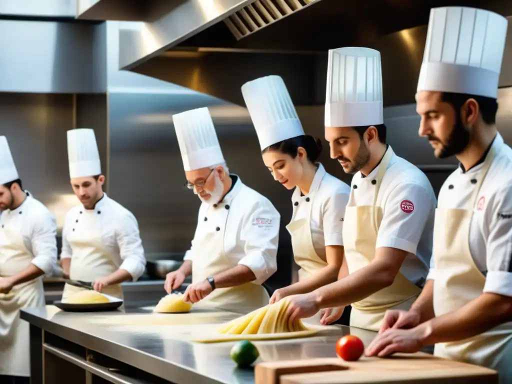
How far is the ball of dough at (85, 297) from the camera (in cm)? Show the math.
Edges: (62, 300), (108, 299)
Physical size ≈ 20.4 cm
Size in pixels = √((108 - 62)² + (300 - 299)²) = 46 px
Focal length ≈ 800 px
Depth = focal length · physical size / size in pixels = 800 · 20.4 / 46 = 354.8 cm
